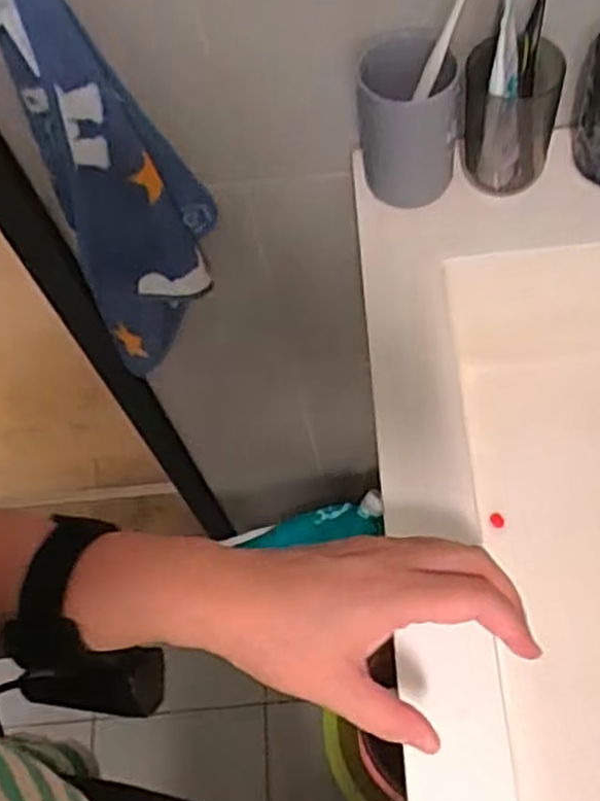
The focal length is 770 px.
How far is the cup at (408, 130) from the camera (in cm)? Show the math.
Edge pixels: (410, 29), (409, 209)
Real size ~ 13.8 cm
Size in pixels = sqrt((410 - 409)**2 + (209 - 29)**2) = 180 px
Depth = focal length * real size / size in pixels = 770 * 13.8 / 180 = 59.0 cm
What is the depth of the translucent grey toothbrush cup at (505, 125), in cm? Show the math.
Edge pixels: (494, 35), (484, 193)
Real size ~ 12.1 cm
Size in pixels = sqrt((494 - 484)**2 + (193 - 35)**2) = 158 px
Depth = focal length * real size / size in pixels = 770 * 12.1 / 158 = 59.0 cm
